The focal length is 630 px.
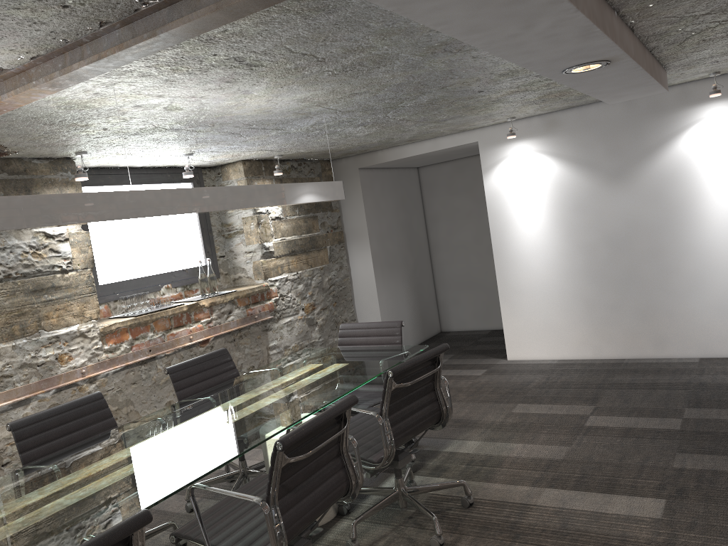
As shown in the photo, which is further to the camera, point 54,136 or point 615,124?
point 615,124

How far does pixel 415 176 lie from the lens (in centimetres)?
747

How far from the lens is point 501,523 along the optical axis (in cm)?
293

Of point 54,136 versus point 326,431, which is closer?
point 326,431

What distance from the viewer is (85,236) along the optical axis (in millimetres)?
4008

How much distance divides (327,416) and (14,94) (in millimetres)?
1504

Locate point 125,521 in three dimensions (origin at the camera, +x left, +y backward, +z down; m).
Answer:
(0.59, -1.56, 0.62)

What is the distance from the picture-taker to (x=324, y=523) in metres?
3.18

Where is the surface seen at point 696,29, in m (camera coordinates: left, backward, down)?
(-1.60, -3.04, -1.17)

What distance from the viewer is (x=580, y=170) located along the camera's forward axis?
529 cm

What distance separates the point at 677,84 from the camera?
4.81 meters

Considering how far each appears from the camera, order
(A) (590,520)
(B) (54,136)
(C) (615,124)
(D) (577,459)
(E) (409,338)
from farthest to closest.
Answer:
(E) (409,338) > (C) (615,124) > (D) (577,459) > (B) (54,136) > (A) (590,520)

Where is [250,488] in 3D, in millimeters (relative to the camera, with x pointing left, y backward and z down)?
(465, -2585, 885)

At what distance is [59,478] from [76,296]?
1.84 m

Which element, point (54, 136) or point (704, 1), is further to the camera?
point (54, 136)

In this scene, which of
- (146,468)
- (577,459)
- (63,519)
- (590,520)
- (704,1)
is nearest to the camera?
(63,519)

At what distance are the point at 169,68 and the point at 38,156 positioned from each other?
1848 millimetres

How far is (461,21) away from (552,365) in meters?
4.15

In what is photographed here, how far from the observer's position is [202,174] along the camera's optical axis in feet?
17.9

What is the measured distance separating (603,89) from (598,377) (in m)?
2.32

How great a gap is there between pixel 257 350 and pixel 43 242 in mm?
2002

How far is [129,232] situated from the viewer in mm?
4784

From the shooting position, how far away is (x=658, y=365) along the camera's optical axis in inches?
197
